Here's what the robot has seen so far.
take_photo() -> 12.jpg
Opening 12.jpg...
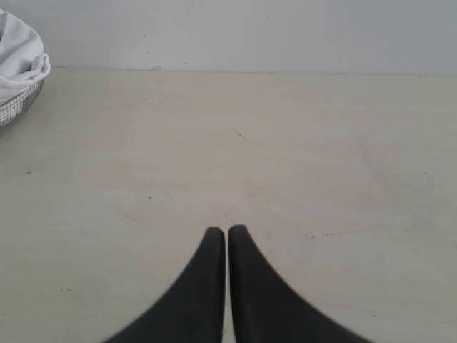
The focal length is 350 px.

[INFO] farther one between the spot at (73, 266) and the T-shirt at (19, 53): The T-shirt at (19, 53).
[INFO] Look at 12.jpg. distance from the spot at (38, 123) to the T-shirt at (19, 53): 0.104 m.
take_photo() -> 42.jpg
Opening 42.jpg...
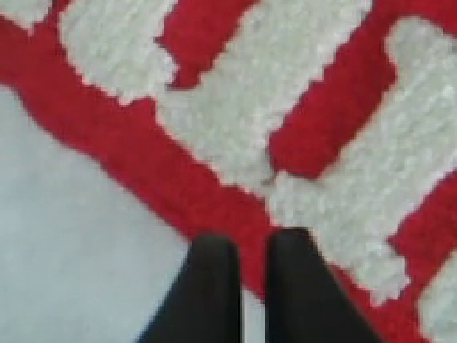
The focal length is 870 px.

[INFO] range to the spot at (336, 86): 0.134 m.
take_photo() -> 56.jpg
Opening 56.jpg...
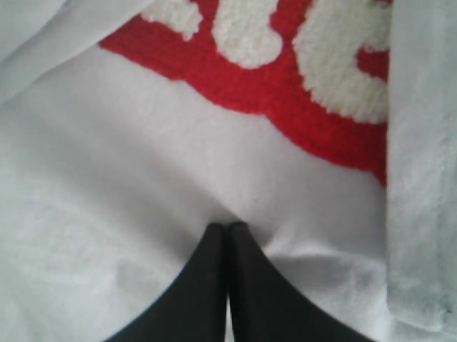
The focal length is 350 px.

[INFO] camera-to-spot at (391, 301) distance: 0.096 m.
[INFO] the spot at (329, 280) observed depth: 0.102 m.
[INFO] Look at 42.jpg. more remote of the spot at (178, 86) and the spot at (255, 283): The spot at (178, 86).
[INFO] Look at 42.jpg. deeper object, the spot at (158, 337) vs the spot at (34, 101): The spot at (34, 101).
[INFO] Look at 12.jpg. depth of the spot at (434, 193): 0.391 m.
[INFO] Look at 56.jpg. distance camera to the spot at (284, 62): 0.083 m.
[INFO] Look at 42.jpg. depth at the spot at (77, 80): 0.141 m.
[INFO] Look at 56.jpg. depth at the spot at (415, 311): 0.094 m.
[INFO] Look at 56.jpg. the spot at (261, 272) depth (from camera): 0.082 m.
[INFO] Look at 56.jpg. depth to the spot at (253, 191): 0.098 m.
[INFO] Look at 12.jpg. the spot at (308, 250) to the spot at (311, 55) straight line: 0.413 m.
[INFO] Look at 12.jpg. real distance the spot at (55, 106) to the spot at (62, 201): 0.243 m.
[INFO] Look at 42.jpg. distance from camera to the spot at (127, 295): 0.152 m.
